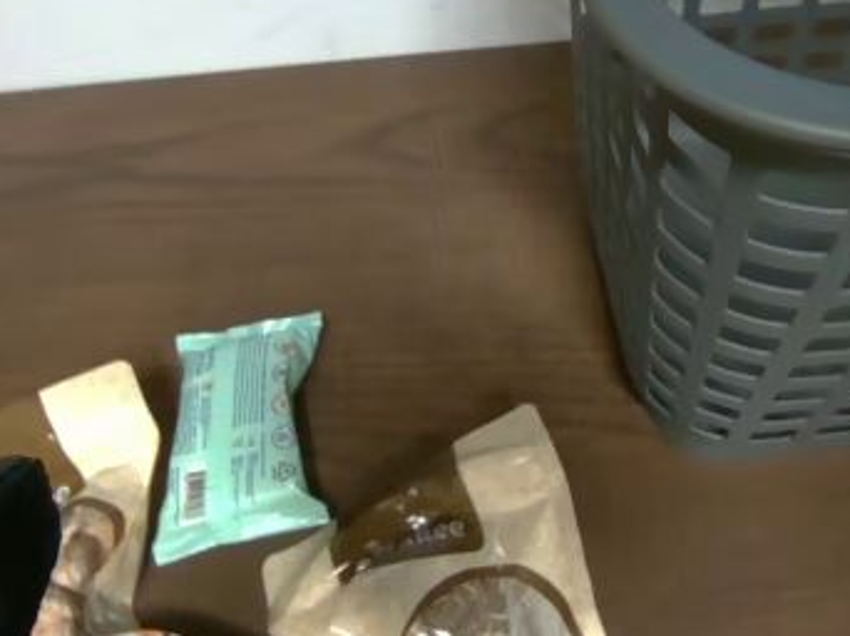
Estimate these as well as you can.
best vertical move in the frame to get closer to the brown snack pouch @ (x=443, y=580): down
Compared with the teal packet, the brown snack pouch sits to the right in the photo.
